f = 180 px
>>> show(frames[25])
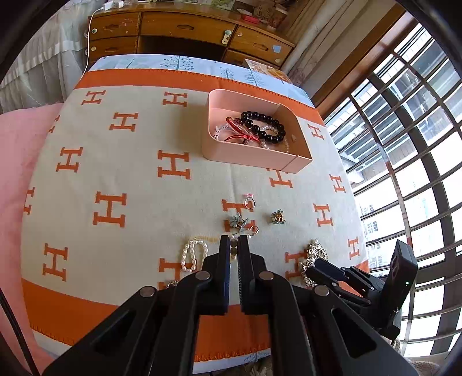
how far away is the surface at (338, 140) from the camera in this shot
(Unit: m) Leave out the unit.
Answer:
0.820
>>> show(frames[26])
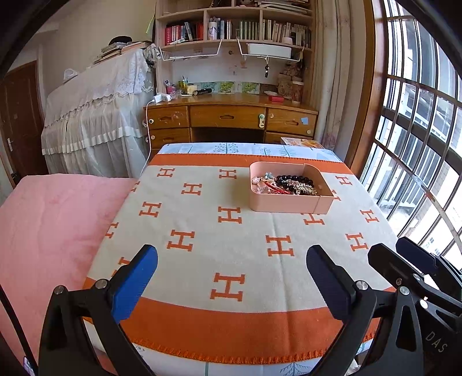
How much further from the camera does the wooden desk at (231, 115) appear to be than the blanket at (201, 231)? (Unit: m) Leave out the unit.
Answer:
0.726
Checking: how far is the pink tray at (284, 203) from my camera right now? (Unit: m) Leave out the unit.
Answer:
0.343
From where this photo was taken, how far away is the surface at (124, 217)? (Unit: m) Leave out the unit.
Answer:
0.342
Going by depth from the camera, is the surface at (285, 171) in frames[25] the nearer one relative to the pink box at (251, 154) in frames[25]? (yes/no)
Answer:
No.
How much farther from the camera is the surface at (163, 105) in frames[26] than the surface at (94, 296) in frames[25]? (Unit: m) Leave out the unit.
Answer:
0.879
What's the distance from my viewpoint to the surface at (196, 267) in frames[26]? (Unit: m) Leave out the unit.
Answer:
0.263
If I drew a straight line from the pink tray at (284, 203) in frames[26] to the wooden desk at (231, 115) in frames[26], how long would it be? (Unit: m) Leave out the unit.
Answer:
0.885
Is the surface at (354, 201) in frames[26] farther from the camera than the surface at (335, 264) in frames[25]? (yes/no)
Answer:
Yes.
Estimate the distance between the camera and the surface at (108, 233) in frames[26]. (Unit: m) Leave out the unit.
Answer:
0.303
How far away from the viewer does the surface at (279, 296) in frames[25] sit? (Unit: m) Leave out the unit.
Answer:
0.063
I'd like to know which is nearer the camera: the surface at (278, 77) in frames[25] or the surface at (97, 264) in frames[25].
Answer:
surface at (97, 264) in frames[25]
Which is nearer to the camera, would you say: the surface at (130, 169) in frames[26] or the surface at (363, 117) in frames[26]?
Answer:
surface at (363, 117) in frames[26]
